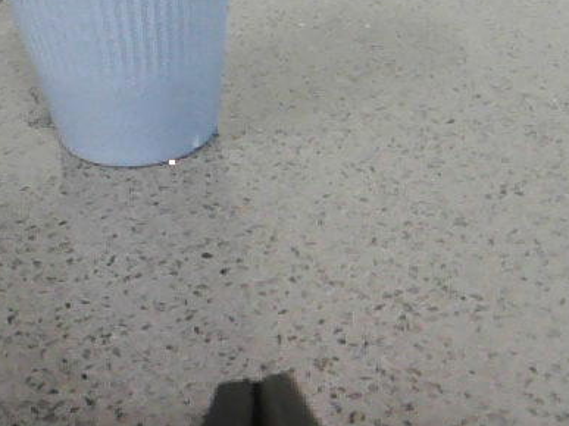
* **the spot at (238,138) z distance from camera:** 0.256 m
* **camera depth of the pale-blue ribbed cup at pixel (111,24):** 0.204 m
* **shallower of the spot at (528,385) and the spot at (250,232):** The spot at (528,385)
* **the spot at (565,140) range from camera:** 0.259 m
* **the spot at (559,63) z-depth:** 0.312 m
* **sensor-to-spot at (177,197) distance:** 0.225 m
